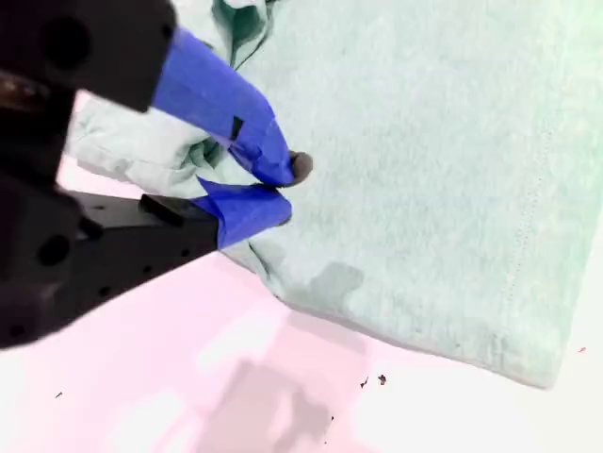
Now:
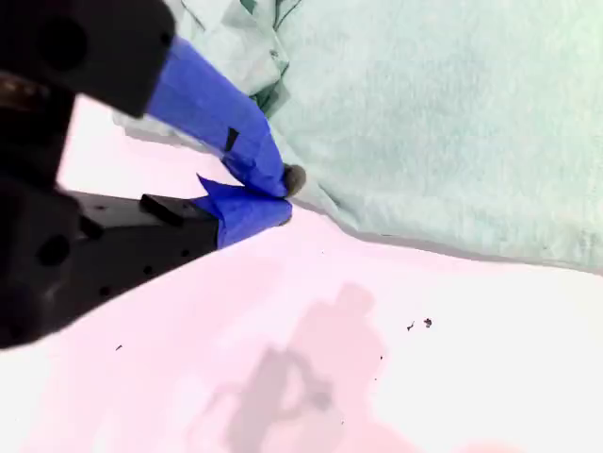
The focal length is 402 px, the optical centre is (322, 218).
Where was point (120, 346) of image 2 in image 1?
[59, 395]
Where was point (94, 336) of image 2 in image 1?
[33, 382]
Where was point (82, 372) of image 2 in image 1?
[17, 422]
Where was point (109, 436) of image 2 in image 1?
out of view
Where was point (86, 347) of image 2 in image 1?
[23, 395]
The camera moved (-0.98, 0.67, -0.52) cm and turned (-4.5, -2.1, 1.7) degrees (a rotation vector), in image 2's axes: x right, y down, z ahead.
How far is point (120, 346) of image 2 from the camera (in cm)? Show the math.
Match in image 1: (59, 395)
Lens distortion: too large to triangulate
Estimated depth ≈ 21.1 cm
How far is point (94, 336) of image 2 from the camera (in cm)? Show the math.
Match in image 1: (33, 382)
Lens distortion: too large to triangulate
Estimated depth ≈ 22.1 cm
